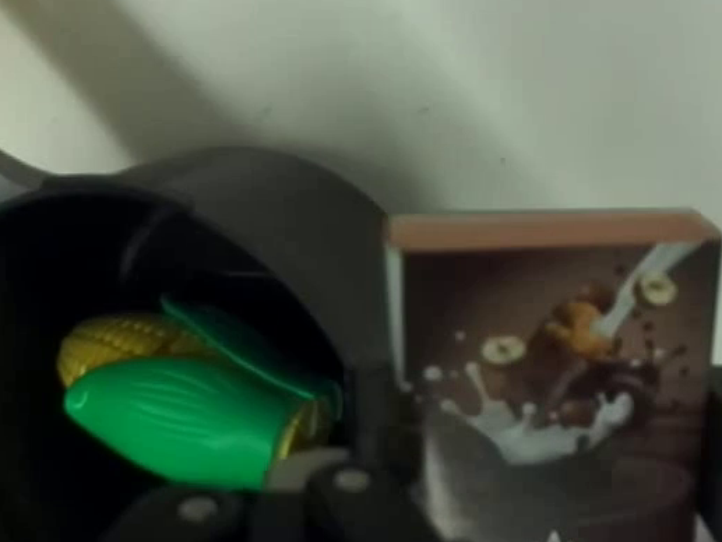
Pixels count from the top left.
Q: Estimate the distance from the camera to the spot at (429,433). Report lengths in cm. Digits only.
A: 15
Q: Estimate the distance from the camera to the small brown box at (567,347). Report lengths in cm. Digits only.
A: 15
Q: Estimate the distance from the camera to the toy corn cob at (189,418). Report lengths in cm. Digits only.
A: 25
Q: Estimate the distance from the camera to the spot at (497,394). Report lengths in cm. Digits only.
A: 15
